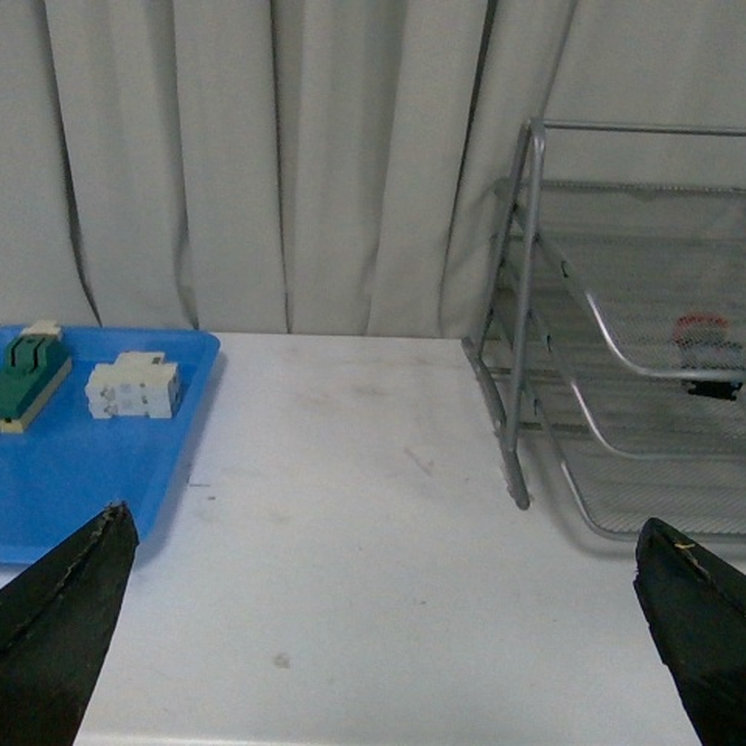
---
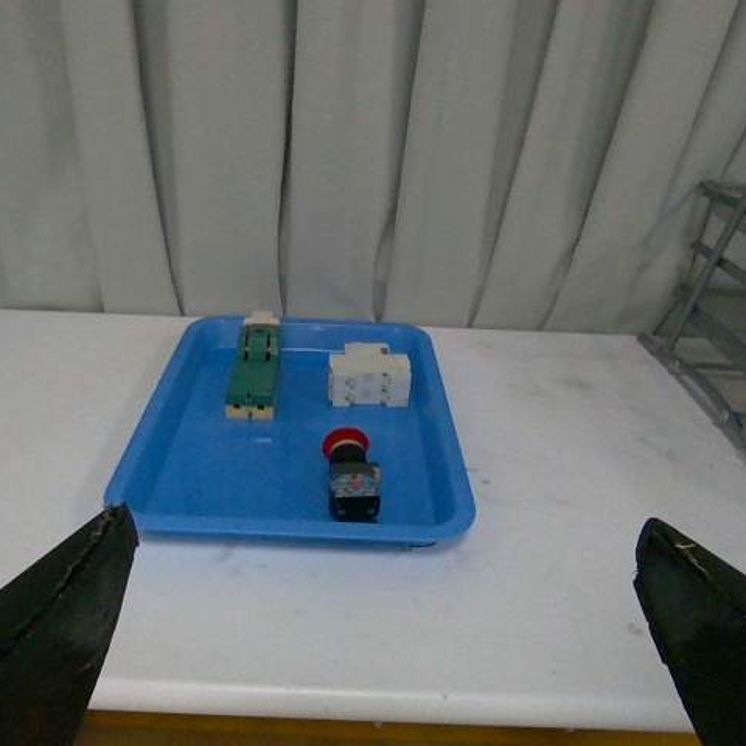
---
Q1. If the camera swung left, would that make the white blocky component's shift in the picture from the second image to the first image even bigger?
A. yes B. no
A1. B. no

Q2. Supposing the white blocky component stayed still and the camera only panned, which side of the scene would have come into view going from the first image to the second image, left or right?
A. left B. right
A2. A. left

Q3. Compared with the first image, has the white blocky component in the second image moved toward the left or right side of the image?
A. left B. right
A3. B. right

